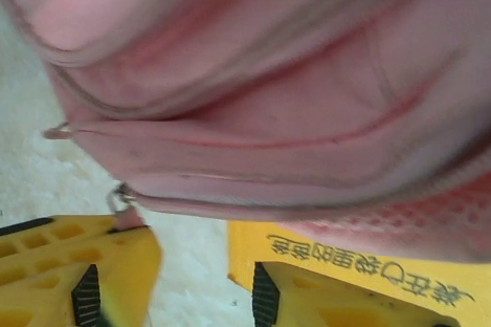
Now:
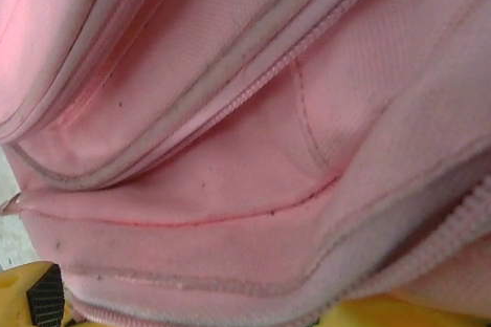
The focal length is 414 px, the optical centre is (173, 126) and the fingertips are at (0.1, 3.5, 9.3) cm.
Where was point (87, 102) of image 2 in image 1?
[165, 40]
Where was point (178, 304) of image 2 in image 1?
[263, 193]
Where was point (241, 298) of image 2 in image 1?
[323, 188]
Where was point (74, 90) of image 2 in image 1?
[174, 22]
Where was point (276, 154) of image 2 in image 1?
[345, 92]
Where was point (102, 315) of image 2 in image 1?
[181, 205]
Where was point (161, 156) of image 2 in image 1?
[236, 89]
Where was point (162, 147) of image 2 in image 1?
[244, 76]
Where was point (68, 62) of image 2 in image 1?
out of view
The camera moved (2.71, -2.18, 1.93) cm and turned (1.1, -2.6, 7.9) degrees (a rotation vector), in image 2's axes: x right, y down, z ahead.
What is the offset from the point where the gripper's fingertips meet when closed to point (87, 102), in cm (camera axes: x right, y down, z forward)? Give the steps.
Same point in image 1: (165, 40)
Lens distortion: small
Corrected for the turn = (165, 40) rotated by (-1.1, 2.6, -7.9) degrees = (173, 49)
Disparity in x = 173 − 87 = 86 px
Pixels from centre = 173 − 173 = 0 px
Depth = (focal length × move right − pixels from centre × move ahead) / disparity = (414 × 2.71 − 0 × 1.93) / 86 = (1121.94 − 0) / 86 = 1121.94 / 86 = 13.0 cm
Right of the camera = (x − centre x) × depth / focal length = (87 − 173) × 13.0 / 414 = -2.7 cm
Down from the camera = (y − centre y) × depth / focal length = (102 − 126) × 13.0 / 414 = -0.8 cm
Offset = (right, down, depth) − fingertips = (-2.7, -0.8, 13.0) − (0.1, 3.5, 9.3) = (-2.8, -4.3, 3.7) cm
Is that point where the fingertips would close? no
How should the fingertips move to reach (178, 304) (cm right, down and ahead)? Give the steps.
Same point in image 1: (263, 193)
Lens distortion: small
Corrected for the turn = (263, 193) rotated by (-1.1, 2.6, -7.9) degrees = (292, 187)
Disparity in y = 187 − 304 = -117 px
Pixels from centre = 187 − 126 = 61 px
Depth = (focal length × move down − pixels from centre × move ahead) / disparity = (414 × (-2.18) − 61 × 1.93) / (-117) = (-902.52 − 117.73) / (-117) = -1020.25 / (-117) = 8.7 cm
Right of the camera = (x − centre x) × depth / focal length = (178 − 173) × 8.7 / 414 = 0.1 cm
Down from the camera = (y − centre y) × depth / focal length = (304 − 126) × 8.7 / 414 = 3.7 cm
Offset = (right, down, depth) − fingertips = (0.1, 3.7, 8.7) − (0.1, 3.5, 9.3) = (0.0, 0.2, -0.6) cm
Is that point where the fingertips would close? yes
